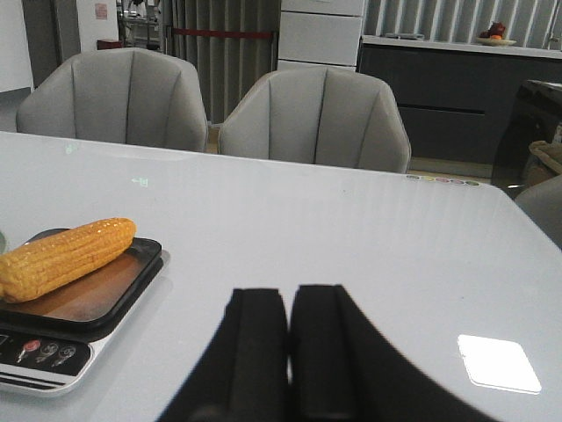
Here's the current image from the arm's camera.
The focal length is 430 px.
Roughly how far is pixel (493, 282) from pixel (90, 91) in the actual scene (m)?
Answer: Close to 1.102 m.
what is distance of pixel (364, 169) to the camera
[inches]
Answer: Its depth is about 43.8 in.
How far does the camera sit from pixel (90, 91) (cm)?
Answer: Looks like 119.9 cm.
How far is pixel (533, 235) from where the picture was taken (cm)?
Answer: The camera is 65.8 cm from pixel (533, 235).
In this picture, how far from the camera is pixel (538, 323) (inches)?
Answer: Roughly 17.8 in.
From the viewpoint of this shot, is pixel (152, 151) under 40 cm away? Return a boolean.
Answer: false
